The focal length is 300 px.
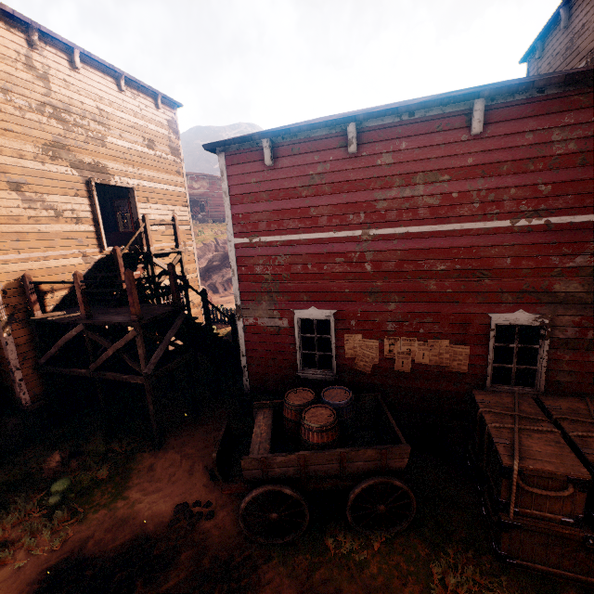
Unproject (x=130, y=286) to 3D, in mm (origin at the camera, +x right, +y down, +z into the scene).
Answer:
(-3734, -239, 6656)

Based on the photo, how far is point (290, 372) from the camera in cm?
742

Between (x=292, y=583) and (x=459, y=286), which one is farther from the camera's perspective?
(x=459, y=286)

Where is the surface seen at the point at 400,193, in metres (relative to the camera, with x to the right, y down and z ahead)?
(2.00, -2.00, 5.74)

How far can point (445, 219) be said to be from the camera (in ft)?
18.4

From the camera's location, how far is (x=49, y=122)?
856cm

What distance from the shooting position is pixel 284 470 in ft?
15.9

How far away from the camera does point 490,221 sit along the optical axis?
5363mm

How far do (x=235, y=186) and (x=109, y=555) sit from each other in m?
7.36

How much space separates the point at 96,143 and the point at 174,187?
11.9ft

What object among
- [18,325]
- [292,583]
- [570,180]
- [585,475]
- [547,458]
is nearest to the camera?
[585,475]

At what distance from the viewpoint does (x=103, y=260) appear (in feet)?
33.2

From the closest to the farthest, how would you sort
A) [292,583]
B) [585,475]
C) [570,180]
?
[585,475], [292,583], [570,180]

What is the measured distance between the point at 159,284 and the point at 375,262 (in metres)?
7.29

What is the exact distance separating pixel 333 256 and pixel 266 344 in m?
2.79

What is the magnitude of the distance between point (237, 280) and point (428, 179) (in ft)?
15.3

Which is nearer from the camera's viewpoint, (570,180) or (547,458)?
(547,458)

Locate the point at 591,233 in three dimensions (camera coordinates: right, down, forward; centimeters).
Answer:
(492, -106, 496)

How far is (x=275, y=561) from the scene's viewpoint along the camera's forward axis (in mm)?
4742

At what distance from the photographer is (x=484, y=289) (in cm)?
564

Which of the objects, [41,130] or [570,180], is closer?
[570,180]

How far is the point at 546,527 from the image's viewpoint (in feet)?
13.6

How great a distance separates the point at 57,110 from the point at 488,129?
11278mm
